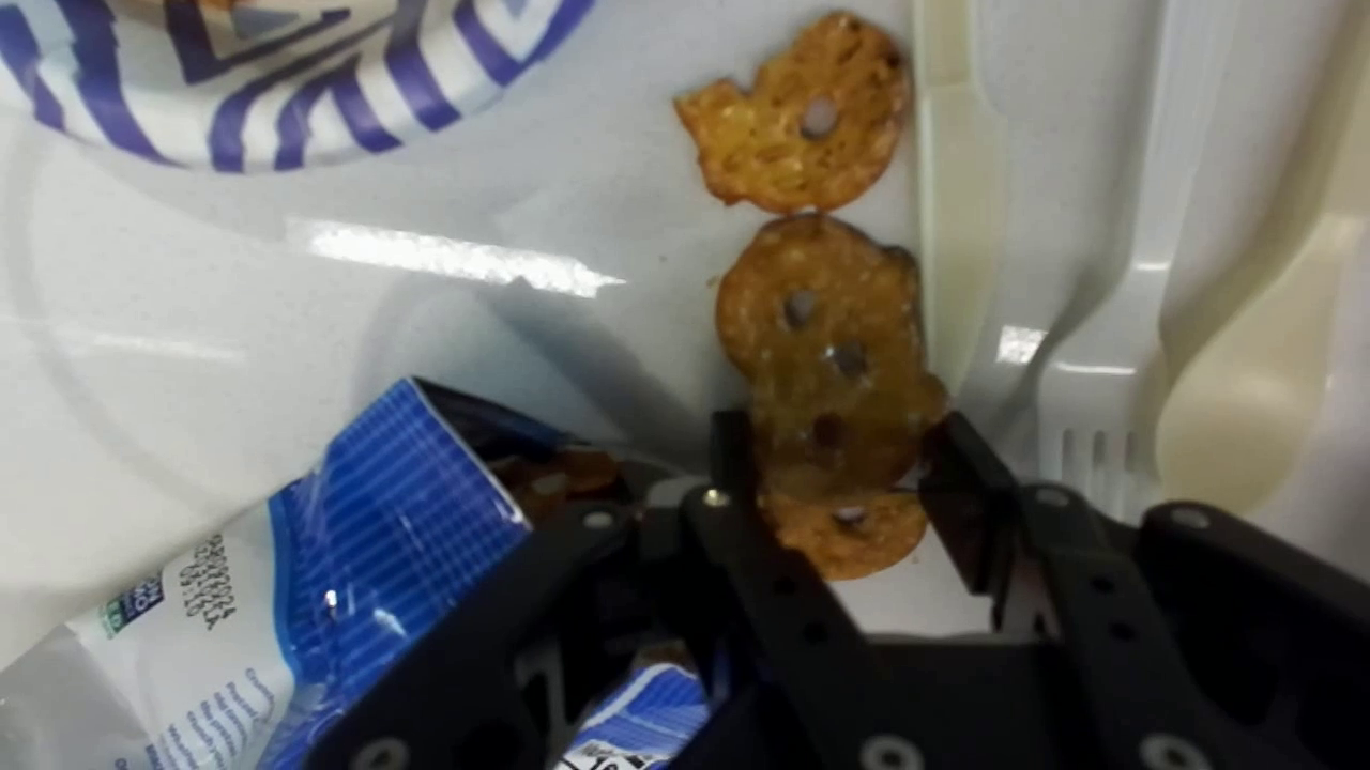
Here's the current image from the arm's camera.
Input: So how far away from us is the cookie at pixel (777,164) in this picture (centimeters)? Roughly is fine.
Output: 15cm
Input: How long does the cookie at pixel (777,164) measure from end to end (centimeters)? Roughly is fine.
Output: 4cm
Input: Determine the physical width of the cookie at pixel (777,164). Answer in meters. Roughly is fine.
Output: 0.03m
